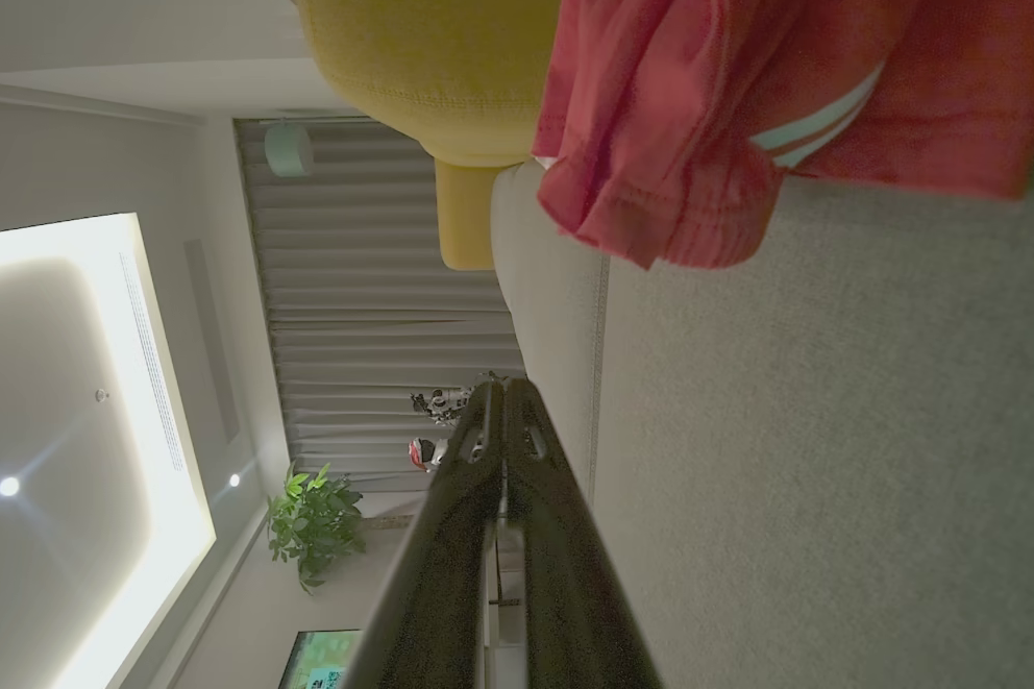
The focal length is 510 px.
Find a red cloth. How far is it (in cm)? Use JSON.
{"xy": [723, 30], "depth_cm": 9.9}
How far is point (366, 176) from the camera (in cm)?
367.1
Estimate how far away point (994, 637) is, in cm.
11.7
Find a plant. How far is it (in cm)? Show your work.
Pixel: (312, 513)
Opposite edges: (273, 552), (351, 490)
Size in the image = sqrt((351 - 273)^2 + (552 - 490)^2) = 100 px
Real size ≈ 66.3 cm
Depth = focal length * real size / size in the image = 510 * 66.3 / 100 = 338.1 cm
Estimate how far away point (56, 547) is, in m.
2.387
